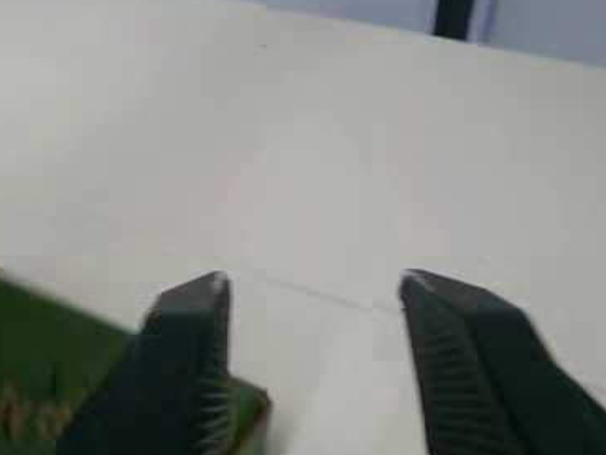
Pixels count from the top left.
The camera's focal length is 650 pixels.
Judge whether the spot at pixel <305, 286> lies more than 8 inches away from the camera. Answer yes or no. Yes.
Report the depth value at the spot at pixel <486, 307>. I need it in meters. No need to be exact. 0.08 meters.
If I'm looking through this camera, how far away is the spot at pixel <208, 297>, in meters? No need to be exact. 0.08 meters.
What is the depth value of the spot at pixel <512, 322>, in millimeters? 77 millimeters.
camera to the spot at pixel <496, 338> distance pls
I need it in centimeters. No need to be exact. 7 centimeters.
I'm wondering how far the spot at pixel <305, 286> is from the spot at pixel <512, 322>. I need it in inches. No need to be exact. 12 inches.
